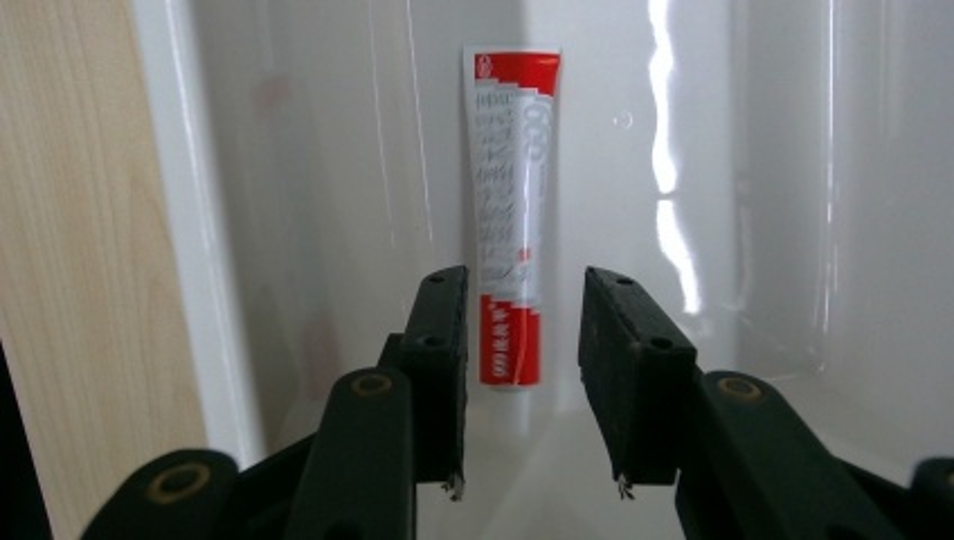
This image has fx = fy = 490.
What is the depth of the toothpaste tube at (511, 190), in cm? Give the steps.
True size ≈ 12.3 cm
Endpoints: (511, 48), (511, 385)
Size in the image = 385 - 48 = 337 px
Depth = focal length · true size / size in the image = 490 · 12.3 / 337 = 17.9 cm
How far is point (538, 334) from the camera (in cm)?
18.7
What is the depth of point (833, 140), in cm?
18.1
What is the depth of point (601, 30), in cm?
17.7
